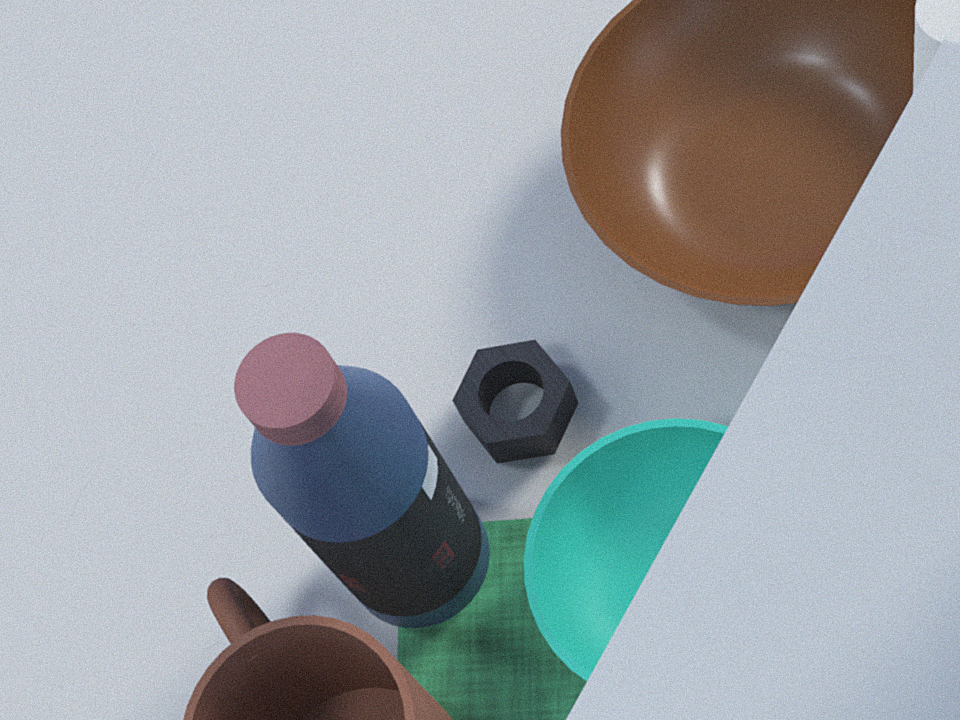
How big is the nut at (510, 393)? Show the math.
Real size ≈ 4.8 cm
Endpoints: (476, 350), (555, 450)
Size in pixels = √((555 − 476)² + (450 − 350)²) = 127 px
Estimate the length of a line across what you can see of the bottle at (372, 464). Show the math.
Real size ≈ 5.3 cm
Endpoints: (296, 533), (420, 422)
Size in pixels = √((420 − 296)² + (533 − 422)²) = 166 px
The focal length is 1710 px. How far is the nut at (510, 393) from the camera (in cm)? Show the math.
Depth = focal length × real size ÷ size in pixels = 1710 × 4.8 ÷ 127 = 64.6 cm
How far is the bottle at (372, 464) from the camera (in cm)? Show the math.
Depth = focal length × real size ÷ size in pixels = 1710 × 5.3 ÷ 166 = 54.6 cm
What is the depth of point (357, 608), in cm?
62.8
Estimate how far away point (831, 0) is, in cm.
66.5
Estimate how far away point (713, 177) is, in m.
0.67
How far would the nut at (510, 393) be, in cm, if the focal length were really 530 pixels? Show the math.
Depth = focal length × real size ÷ size in pixels = 530 × 4.8 ÷ 127 = 20.0 cm
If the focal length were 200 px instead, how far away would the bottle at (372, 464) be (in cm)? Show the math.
Depth = focal length × real size ÷ size in pixels = 200 × 5.3 ÷ 166 = 6.4 cm
